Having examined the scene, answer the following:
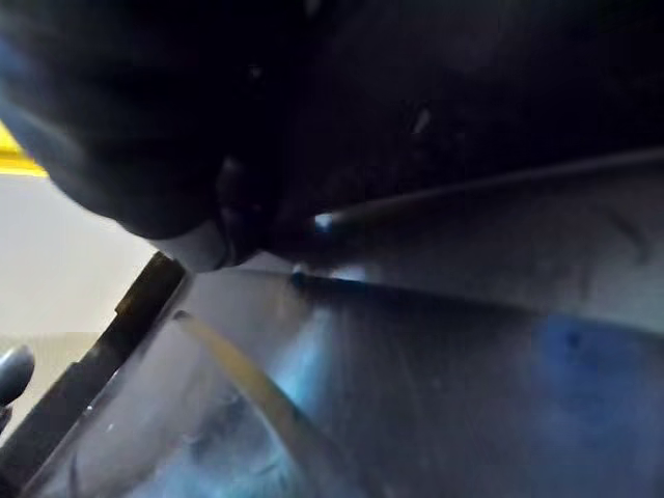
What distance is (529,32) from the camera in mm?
61

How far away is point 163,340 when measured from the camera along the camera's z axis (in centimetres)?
17.4

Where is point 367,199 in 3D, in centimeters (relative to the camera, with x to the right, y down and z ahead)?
(1.4, -1.8, 9.1)

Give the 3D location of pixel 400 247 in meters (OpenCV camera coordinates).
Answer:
(0.022, -0.004, 0.085)

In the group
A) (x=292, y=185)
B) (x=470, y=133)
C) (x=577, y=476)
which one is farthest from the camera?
(x=292, y=185)

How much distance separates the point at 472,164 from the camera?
0.241 ft

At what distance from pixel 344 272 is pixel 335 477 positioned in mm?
50

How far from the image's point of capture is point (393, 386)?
73mm

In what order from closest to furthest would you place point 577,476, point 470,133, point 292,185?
point 577,476, point 470,133, point 292,185

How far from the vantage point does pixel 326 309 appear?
96mm

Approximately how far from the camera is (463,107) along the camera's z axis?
0.235 ft

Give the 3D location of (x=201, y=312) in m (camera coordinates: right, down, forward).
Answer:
(-0.056, 0.024, 0.161)

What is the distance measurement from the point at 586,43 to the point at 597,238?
0.036m

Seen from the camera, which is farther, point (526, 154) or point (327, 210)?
point (327, 210)

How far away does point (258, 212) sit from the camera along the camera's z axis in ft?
0.344

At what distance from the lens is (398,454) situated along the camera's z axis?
67 mm

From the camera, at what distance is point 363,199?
91 millimetres

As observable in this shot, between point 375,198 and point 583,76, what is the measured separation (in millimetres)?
48

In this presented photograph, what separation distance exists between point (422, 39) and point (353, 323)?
0.067 meters

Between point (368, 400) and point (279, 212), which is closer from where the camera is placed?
point (368, 400)

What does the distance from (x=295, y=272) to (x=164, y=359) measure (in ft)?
0.335

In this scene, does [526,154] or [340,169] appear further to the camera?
[340,169]

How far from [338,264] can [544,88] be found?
0.060 meters
